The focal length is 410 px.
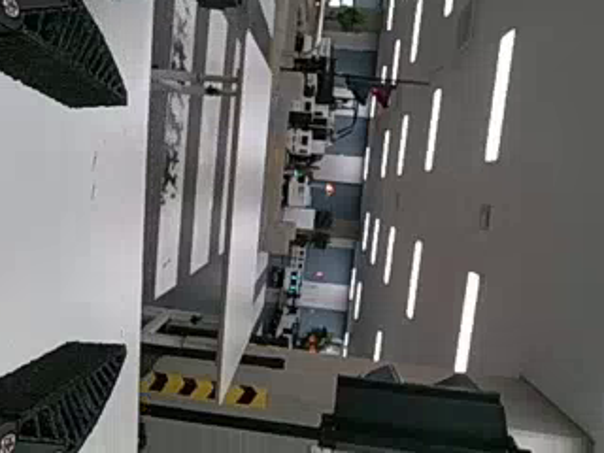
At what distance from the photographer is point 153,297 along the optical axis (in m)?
2.623

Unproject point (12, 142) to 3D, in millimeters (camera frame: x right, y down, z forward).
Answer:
(-243, -71, 327)

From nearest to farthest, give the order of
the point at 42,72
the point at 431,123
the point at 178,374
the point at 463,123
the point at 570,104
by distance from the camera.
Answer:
the point at 42,72
the point at 178,374
the point at 570,104
the point at 463,123
the point at 431,123

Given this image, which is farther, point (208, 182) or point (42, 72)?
point (208, 182)

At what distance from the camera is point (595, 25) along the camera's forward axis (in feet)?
9.304

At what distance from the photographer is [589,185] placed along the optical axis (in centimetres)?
271.3

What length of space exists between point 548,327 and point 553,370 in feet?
0.966

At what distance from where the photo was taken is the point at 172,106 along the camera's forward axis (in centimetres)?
260.2

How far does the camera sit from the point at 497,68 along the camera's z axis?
14.371ft

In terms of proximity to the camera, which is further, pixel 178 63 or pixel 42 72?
pixel 178 63

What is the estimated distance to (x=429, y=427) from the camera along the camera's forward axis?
1776 mm

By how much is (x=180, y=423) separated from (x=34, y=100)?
104.18 inches

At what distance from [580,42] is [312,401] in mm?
3104

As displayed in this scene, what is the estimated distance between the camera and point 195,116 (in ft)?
10.039

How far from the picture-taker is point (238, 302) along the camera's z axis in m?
1.479

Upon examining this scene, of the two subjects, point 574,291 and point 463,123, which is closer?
point 574,291

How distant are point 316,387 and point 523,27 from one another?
3.703 meters

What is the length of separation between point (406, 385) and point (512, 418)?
48.13 inches

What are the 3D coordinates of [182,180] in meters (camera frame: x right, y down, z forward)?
(-0.872, -0.336, 2.927)

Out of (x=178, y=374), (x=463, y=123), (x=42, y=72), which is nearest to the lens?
(x=42, y=72)

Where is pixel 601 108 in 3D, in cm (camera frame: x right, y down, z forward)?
(189.6, -75.1, 268.4)

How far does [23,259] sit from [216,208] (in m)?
3.650

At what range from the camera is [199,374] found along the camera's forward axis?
2.613 m
